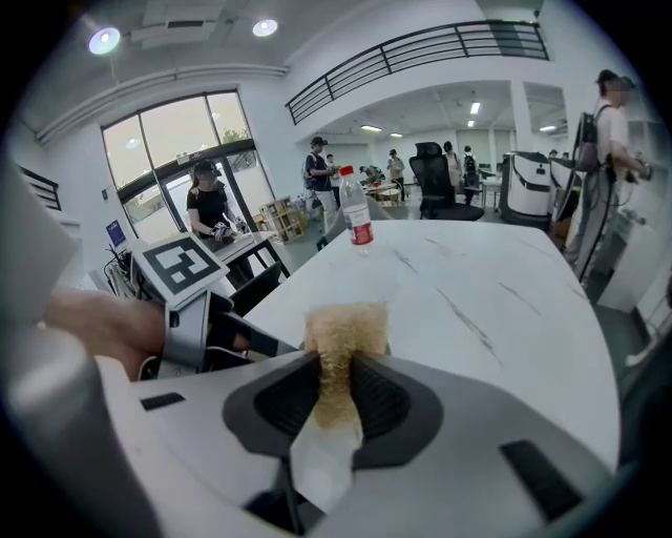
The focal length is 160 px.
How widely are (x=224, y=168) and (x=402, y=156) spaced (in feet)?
17.495

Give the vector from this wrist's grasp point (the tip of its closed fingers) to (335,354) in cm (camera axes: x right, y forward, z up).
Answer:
(0.5, -0.6, -0.3)

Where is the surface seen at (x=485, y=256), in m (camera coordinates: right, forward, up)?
(0.335, 0.284, 0.035)

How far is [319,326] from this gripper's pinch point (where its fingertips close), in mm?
17

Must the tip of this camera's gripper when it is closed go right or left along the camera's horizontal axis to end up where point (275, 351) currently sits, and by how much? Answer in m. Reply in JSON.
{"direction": "left", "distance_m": 0.055}

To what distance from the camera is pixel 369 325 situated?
0.350 ft

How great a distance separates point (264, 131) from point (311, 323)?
508.2 centimetres

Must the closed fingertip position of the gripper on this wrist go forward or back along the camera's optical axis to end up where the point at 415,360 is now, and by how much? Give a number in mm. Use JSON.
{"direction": "forward", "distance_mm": 73}

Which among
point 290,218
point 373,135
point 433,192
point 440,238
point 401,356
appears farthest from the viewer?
point 373,135

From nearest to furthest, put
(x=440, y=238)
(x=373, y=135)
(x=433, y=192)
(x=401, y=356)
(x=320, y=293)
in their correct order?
1. (x=401, y=356)
2. (x=320, y=293)
3. (x=440, y=238)
4. (x=433, y=192)
5. (x=373, y=135)

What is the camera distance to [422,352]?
0.186m

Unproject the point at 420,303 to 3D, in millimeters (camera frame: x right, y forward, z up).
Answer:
(141, 252, -53)

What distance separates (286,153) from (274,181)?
0.891m

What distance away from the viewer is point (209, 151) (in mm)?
2530

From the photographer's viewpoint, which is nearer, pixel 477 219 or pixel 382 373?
pixel 382 373

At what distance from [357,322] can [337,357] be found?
2.8 cm

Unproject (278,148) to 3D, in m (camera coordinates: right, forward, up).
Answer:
(-1.615, 3.486, 3.335)

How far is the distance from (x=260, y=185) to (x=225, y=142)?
144.9 centimetres

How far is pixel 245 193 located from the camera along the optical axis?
3.481 metres

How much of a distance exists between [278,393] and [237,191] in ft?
15.004

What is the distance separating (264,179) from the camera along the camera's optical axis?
3713mm

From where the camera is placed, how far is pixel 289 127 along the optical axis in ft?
11.348

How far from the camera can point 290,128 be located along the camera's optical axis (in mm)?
3492

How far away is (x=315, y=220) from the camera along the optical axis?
13.610 ft

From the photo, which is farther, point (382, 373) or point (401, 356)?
point (401, 356)

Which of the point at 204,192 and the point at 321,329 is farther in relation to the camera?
the point at 204,192

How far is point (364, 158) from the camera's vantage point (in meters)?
4.719
